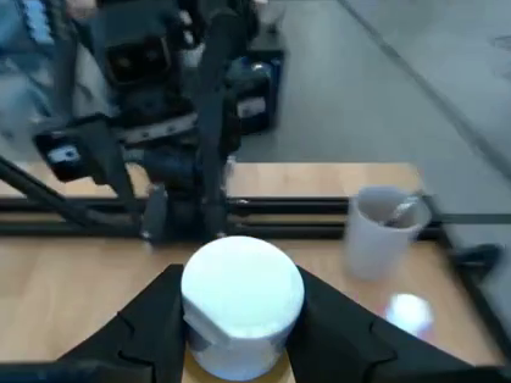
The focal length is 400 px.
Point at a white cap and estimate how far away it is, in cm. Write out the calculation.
Location: (242, 281)
Opposite edges: (182, 293), (301, 283)
Span in pixels = sqrt((301 - 182)**2 + (293 - 283)**2) = 119 px
Actual span ~ 2.7 cm
Distance = focal length * actual span / span in pixels = 400 * 2.7 / 119 = 9.1 cm
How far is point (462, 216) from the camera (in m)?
1.827
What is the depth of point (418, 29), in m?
3.659
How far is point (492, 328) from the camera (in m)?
0.465
